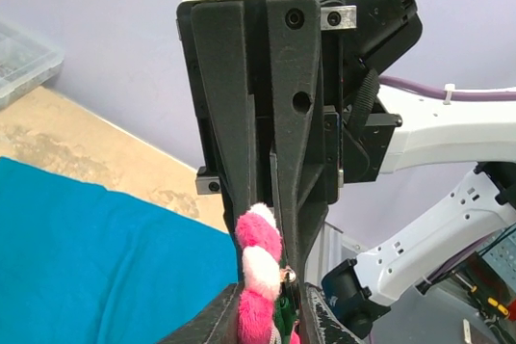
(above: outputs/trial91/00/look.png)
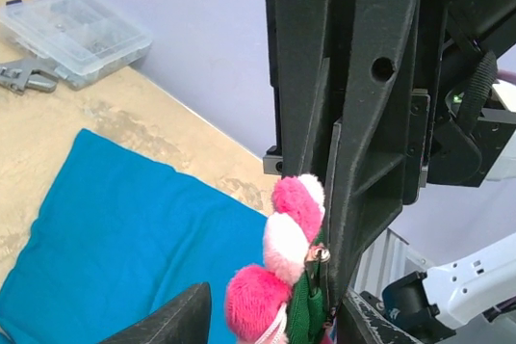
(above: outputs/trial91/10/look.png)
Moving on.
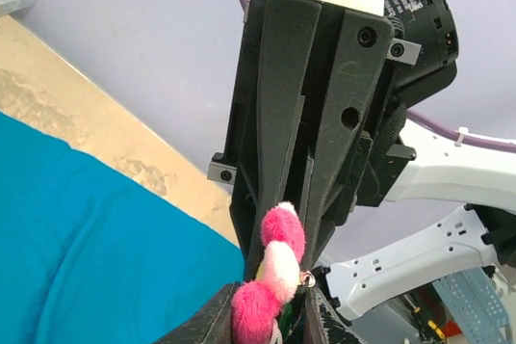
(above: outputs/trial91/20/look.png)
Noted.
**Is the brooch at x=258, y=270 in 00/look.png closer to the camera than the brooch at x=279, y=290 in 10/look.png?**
no

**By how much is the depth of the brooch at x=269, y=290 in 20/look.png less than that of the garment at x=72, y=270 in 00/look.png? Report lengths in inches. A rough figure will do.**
15 inches

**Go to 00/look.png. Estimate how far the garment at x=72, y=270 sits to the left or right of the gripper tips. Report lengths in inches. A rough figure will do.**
10 inches left

